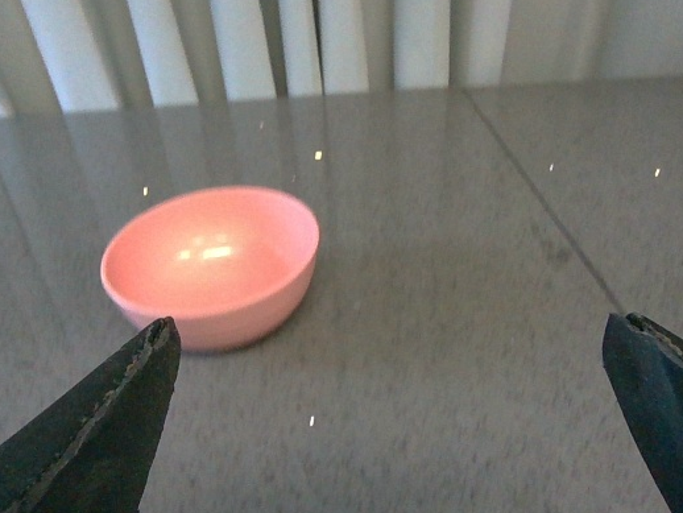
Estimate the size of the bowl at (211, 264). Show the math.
Real size: about 12.5 cm
Opposite edges: (100, 269), (313, 269)
Size in pixels = 313 - 100 = 213 px
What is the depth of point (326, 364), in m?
0.309
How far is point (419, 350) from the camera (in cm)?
31.5
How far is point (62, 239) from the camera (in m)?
0.443
